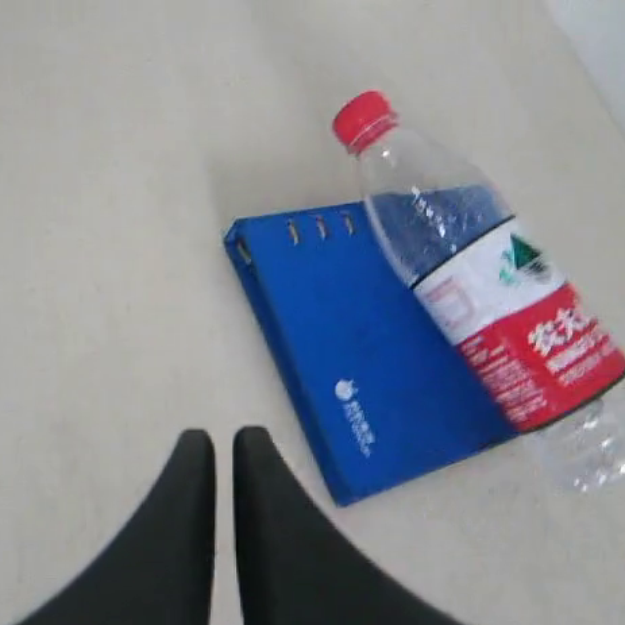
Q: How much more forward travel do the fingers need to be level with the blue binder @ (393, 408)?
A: 7.4 inches
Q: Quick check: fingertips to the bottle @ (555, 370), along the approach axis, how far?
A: 6.4 inches
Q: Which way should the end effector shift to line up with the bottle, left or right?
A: right
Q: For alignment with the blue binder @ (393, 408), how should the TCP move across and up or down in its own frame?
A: right by 3.3 inches / down by 3.8 inches
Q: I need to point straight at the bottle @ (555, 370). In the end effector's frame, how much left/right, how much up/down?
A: right by 5.8 inches / down by 2.5 inches
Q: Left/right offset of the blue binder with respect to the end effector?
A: right by 3.3 inches
